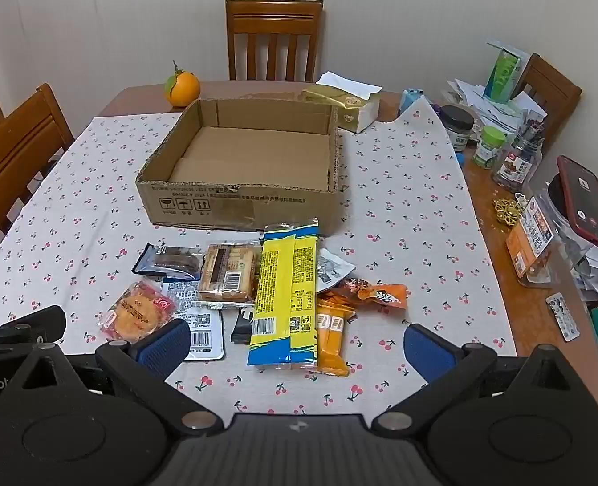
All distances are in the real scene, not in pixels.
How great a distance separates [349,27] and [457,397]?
1.454 m

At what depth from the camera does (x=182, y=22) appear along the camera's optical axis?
3.730 ft

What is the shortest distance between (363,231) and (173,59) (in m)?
1.341

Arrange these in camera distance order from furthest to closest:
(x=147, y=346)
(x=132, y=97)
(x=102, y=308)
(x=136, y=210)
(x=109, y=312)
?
(x=132, y=97) > (x=136, y=210) > (x=102, y=308) > (x=109, y=312) > (x=147, y=346)

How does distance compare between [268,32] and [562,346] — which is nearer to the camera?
[562,346]

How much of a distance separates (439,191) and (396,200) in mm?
92

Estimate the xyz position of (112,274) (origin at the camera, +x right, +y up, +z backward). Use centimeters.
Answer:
(-24.1, -4.1, -38.0)

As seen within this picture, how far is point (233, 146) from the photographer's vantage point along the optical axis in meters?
0.544

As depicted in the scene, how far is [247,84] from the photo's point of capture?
745mm

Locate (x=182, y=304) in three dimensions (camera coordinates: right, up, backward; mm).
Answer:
(-131, -69, -353)

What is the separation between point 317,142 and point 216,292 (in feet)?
1.123

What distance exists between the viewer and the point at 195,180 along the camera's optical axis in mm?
478

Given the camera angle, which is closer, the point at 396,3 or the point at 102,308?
the point at 102,308

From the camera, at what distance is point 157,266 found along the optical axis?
1.228 ft

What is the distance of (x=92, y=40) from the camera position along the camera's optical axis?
3.753 ft

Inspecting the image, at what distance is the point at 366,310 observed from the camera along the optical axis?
370 millimetres

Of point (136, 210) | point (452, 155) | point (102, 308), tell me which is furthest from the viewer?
point (452, 155)

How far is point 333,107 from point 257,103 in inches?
5.23

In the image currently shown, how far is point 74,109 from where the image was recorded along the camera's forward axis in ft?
4.682

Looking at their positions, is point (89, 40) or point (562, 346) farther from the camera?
point (89, 40)

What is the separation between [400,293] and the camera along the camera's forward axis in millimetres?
370

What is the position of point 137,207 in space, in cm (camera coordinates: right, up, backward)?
(-24.4, 5.5, -45.9)

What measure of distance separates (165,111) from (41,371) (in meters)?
0.712
